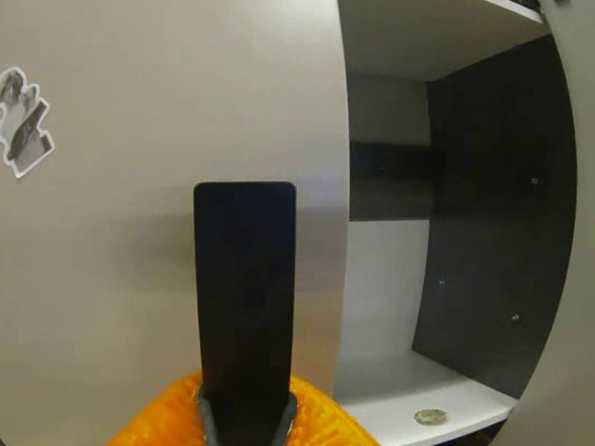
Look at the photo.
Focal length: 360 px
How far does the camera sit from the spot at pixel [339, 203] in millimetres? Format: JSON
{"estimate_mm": 181}

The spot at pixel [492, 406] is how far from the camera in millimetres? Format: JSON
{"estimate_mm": 266}

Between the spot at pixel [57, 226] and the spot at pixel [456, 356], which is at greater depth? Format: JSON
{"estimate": "spot at pixel [456, 356]"}

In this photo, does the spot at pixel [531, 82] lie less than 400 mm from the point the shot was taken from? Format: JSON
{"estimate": true}

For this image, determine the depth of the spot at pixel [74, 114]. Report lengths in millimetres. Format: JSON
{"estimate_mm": 139}

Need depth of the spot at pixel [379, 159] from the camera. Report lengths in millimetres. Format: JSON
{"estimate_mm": 495}

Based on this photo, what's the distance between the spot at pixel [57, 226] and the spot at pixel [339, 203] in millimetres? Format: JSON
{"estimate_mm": 143}

